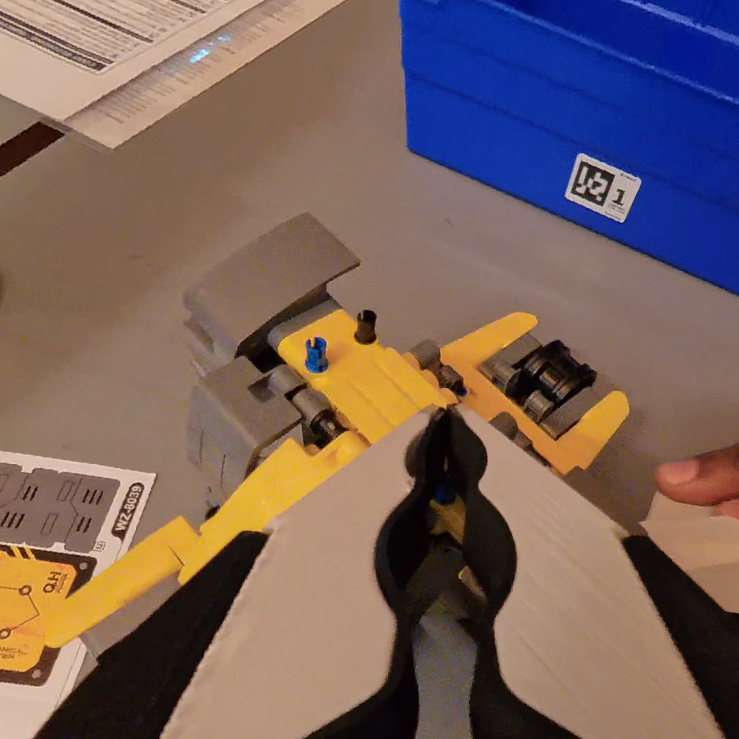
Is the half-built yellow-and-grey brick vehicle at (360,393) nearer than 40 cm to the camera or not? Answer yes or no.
yes
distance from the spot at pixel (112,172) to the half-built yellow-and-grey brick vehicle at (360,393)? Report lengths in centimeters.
31.3 cm
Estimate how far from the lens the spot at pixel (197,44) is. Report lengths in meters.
0.505 m
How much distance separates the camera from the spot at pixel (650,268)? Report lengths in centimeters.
37.5 cm
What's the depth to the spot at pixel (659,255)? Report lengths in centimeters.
37.5 cm
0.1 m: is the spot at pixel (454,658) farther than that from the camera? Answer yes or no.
yes
